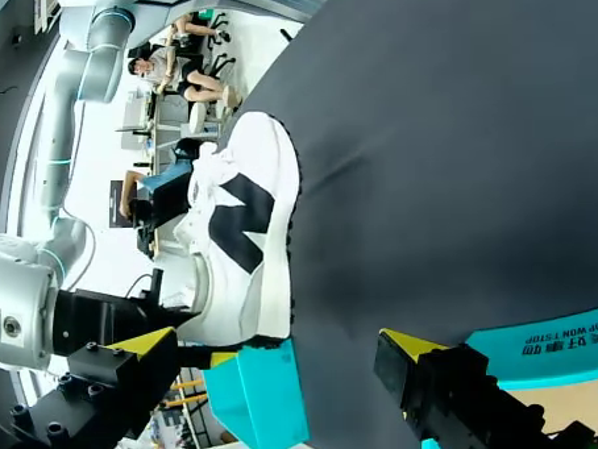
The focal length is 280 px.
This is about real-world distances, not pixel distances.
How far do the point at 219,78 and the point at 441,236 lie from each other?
347.8 centimetres

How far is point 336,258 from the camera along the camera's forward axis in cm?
48.6

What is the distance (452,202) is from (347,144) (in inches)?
8.30

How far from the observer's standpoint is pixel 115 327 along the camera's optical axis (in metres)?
0.174

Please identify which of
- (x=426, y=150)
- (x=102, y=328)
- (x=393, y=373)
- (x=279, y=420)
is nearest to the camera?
(x=393, y=373)

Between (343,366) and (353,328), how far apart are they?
0.290ft

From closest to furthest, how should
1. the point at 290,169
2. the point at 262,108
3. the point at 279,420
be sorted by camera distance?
1. the point at 290,169
2. the point at 279,420
3. the point at 262,108

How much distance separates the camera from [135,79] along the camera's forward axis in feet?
10.535

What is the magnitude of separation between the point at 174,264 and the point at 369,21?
10.445 ft

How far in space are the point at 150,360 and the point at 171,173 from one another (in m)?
2.341

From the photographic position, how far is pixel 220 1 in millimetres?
670

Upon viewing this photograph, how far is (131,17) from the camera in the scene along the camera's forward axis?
50.9 centimetres

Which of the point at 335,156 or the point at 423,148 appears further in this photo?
the point at 335,156

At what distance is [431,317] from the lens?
0.336 meters

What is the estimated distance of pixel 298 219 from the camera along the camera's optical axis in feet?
1.892

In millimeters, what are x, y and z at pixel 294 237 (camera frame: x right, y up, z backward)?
(-10, -28, -589)

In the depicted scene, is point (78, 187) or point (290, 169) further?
point (78, 187)

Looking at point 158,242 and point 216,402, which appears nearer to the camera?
point 216,402

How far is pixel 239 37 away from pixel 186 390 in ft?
13.887

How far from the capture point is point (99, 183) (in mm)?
2734

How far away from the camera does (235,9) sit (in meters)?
0.740

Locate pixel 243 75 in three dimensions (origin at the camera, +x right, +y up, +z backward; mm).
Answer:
(-556, 1551, -2557)

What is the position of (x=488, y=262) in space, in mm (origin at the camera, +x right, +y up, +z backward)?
(226, -44, -274)
